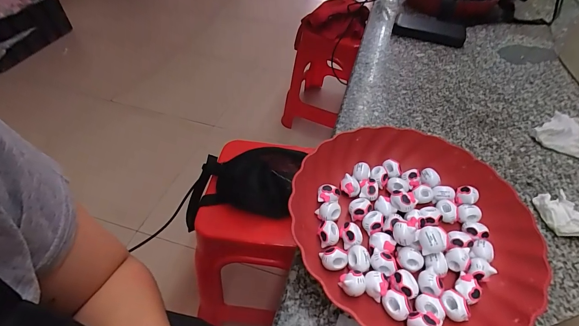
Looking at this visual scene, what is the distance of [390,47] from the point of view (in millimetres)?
691

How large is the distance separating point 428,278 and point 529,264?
100 millimetres

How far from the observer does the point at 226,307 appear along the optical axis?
2.767 feet

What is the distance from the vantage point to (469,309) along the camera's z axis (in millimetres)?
273

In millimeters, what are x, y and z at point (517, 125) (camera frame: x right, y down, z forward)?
(387, -64, 495)

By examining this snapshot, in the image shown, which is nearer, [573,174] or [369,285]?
[369,285]

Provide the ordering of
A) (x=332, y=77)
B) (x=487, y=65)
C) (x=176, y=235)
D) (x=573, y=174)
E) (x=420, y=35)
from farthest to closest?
1. (x=332, y=77)
2. (x=176, y=235)
3. (x=420, y=35)
4. (x=487, y=65)
5. (x=573, y=174)

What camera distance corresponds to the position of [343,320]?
0.283m

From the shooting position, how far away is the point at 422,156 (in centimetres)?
39.8

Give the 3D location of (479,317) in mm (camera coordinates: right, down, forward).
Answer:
(175, 141, 277)

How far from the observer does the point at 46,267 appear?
218 millimetres

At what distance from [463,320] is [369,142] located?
0.218 metres

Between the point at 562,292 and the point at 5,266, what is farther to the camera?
the point at 562,292

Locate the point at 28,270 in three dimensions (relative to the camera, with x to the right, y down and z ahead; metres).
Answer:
(-0.164, 0.067, 0.197)

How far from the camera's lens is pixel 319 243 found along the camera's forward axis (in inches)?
12.90

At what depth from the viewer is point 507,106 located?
0.533 metres

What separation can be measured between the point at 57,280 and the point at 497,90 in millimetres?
711

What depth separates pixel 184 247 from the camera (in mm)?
1187

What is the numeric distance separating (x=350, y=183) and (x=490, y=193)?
0.161 m

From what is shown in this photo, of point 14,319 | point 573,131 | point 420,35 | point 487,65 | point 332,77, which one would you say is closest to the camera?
point 14,319

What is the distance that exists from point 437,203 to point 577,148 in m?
0.282

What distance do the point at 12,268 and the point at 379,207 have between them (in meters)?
0.317

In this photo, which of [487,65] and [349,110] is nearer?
[349,110]
